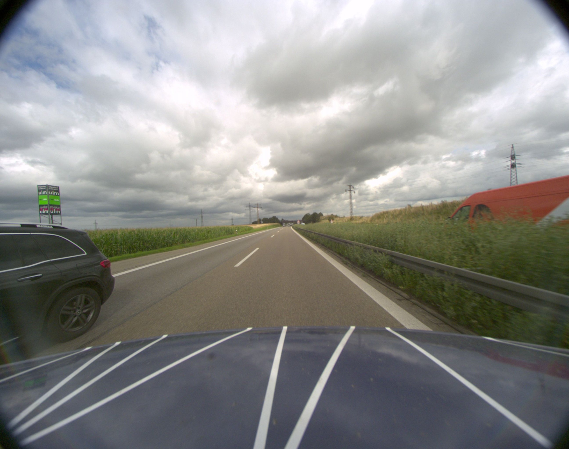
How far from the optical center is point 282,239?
71.0 feet

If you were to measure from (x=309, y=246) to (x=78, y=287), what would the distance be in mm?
12327

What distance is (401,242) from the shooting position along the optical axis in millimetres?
4778

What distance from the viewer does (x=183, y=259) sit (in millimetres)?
10655

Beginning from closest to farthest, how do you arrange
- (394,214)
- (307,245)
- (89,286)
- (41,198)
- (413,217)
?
(89,286) → (307,245) → (413,217) → (394,214) → (41,198)

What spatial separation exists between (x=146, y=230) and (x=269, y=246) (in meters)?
14.3

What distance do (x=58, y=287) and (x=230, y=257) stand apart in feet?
26.1

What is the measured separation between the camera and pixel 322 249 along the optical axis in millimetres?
12487

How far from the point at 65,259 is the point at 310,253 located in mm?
9404

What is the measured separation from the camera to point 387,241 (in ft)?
18.2

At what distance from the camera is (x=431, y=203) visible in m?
39.7

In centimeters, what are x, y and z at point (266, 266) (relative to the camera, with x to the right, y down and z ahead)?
(-79, 160, 808)

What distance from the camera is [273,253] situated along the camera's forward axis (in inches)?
449

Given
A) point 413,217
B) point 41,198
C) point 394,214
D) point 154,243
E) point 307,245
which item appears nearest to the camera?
point 307,245

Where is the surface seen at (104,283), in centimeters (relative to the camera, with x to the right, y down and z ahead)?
(-296, 93, 326)

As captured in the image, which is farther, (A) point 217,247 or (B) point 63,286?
(A) point 217,247

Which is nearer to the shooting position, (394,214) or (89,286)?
(89,286)

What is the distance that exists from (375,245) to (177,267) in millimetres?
7737

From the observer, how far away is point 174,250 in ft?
50.4

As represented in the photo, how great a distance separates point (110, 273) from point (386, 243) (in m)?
6.19

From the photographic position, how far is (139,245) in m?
17.2

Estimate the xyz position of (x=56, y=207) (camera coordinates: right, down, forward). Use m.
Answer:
(-88.91, -7.60, 77.54)

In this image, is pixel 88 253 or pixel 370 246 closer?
pixel 88 253
